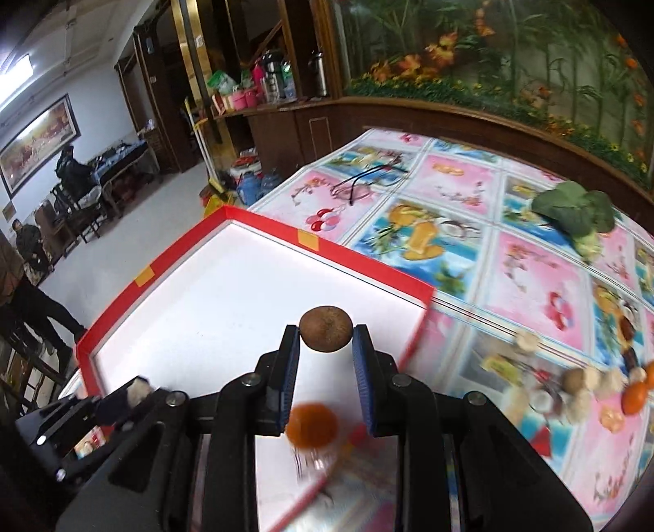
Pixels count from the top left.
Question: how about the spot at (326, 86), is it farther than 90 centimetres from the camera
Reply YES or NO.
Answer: YES

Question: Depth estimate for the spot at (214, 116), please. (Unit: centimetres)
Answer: 152 centimetres

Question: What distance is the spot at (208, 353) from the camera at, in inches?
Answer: 7 inches

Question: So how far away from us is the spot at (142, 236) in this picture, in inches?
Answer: 76 inches

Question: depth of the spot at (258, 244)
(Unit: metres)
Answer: 0.27 metres

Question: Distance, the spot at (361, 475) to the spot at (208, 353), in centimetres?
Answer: 15 centimetres

